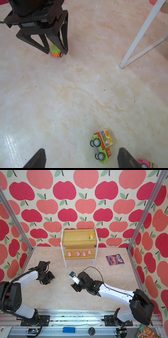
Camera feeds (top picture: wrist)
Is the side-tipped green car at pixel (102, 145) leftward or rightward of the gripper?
right

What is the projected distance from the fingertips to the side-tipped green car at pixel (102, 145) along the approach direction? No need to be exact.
7 cm

